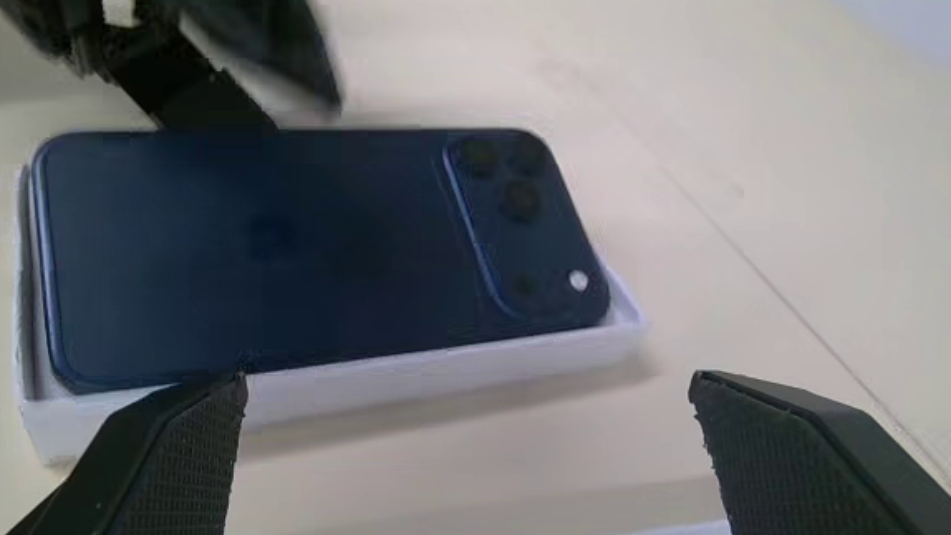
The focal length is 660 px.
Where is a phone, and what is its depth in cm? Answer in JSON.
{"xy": [224, 250], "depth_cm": 17.2}
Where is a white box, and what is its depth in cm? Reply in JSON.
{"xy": [62, 419], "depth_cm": 14.3}
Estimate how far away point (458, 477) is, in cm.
16.8
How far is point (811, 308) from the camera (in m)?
0.254
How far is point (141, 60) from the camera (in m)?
0.192
